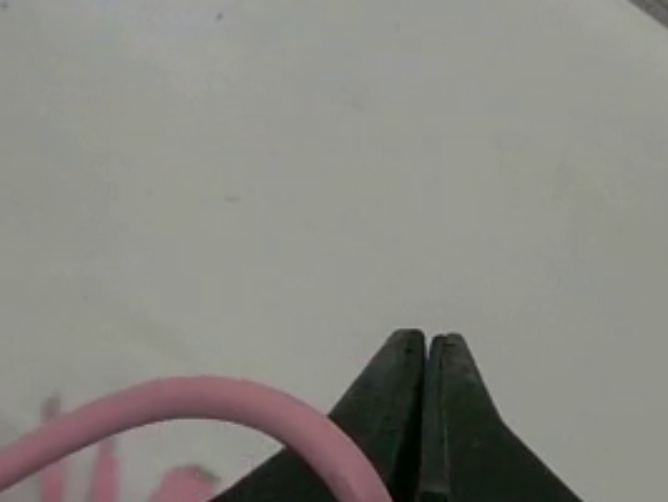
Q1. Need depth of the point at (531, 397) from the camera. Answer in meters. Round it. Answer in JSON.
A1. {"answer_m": 0.49}

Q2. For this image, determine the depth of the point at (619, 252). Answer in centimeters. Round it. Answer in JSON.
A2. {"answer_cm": 53}

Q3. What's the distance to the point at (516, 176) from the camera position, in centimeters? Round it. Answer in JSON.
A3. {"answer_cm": 52}

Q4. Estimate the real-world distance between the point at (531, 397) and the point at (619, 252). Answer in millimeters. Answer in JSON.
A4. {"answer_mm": 105}

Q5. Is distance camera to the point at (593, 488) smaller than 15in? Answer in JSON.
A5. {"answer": false}

